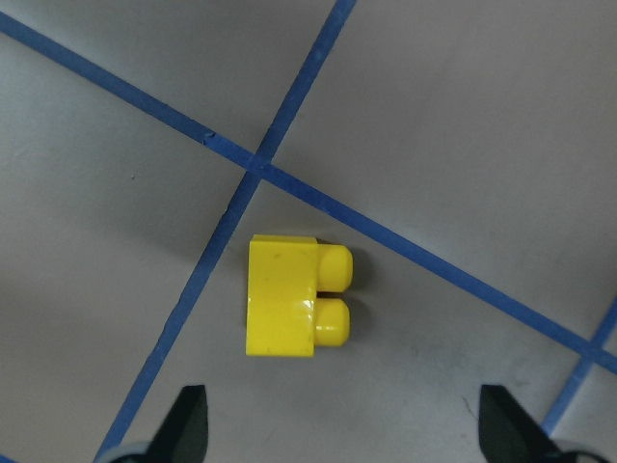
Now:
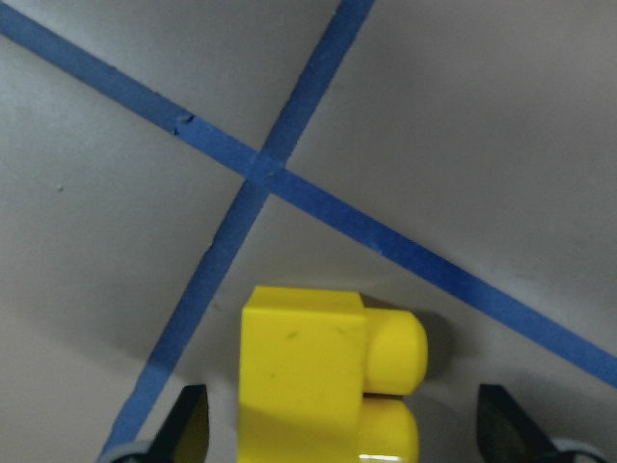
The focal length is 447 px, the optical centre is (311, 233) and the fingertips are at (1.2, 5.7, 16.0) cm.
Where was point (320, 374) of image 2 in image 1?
[293, 277]
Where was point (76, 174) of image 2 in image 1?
[142, 168]
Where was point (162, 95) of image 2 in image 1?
[196, 121]
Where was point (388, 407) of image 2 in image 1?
[332, 300]
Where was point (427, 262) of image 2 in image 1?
[355, 218]
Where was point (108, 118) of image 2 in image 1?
[163, 134]
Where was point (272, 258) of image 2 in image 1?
[263, 218]
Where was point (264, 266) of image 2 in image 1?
[258, 223]
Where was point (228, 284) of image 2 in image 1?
[237, 234]
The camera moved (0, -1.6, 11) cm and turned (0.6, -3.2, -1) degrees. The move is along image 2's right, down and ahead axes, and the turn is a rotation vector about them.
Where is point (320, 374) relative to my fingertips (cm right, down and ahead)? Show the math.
Match in image 1: (293, 277)
Lens distortion: small
With the camera's turn undone = (293, 277) rotated by (-0.6, 3.2, 1) degrees = (317, 282)
Shift in y = 282 - 374 = -92 px
Pixels from centre = 282 - 233 = 49 px
Depth = (focal length × move down - pixels from centre × move ahead) / shift = (447 × (-1.6) - 49 × 11) / (-92) = (-715.2 - 539) / (-92) = -1254.2 / (-92) = 13.6 cm
Right of the camera = (x - centre x) × depth / focal length = (320 - 311) × 13.6 / 447 = 0.3 cm
Down from the camera = (y - centre y) × depth / focal length = (374 - 233) × 13.6 / 447 = 4.3 cm
From the fingertips = (right, down, depth) - fingertips = (0.3, 4.3, 13.6) - (1.2, 5.7, 16.0) = (-0.9, -1.4, -2.4) cm
Is that point where the fingertips would close? maybe
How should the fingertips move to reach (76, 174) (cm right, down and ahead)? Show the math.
Match in image 1: (142, 168)
Lens distortion: small
With the camera's turn undone = (142, 168) rotated by (-0.6, 3.2, 1) degrees = (171, 171)
Shift in x = 171 - 76 = 95 px
Pixels from centre = 171 - 311 = -140 px
Depth = (focal length × move right - pixels from centre × move ahead) / shift = (447 × 0 - (-140) × 11) / 95 = (0 - (-1540)) / 95 = 1540 / 95 = 16.2 cm
Right of the camera = (x - centre x) × depth / focal length = (76 - 311) × 16.2 / 447 = -8.5 cm
Down from the camera = (y - centre y) × depth / focal length = (174 - 233) × 16.2 / 447 = -2.1 cm
From the fingertips = (right, down, depth) - fingertips = (-8.5, -2.1, 16.2) - (1.2, 5.7, 16.0) = (-9.7, -7.8, 0.2) cm
Is that point where the fingertips would close? no
